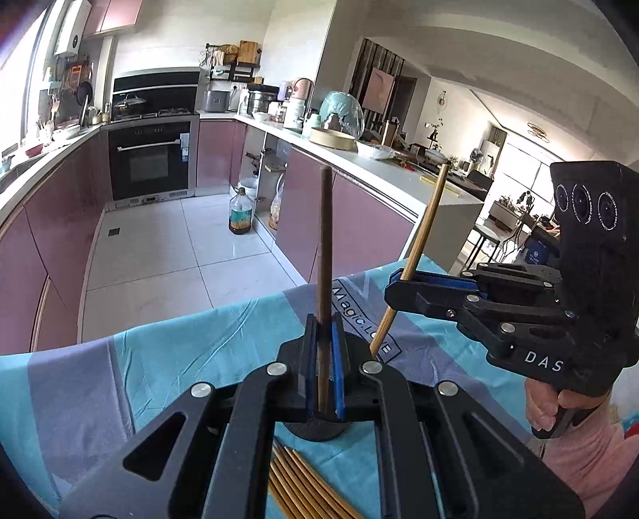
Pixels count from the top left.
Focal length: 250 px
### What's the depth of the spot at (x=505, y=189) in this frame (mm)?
4324

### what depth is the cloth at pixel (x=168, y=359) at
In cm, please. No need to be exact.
25

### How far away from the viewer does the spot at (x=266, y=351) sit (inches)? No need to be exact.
12

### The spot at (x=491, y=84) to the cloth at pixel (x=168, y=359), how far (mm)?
4564

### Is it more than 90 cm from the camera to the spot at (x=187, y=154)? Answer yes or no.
yes

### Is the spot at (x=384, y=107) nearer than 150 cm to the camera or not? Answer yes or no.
no

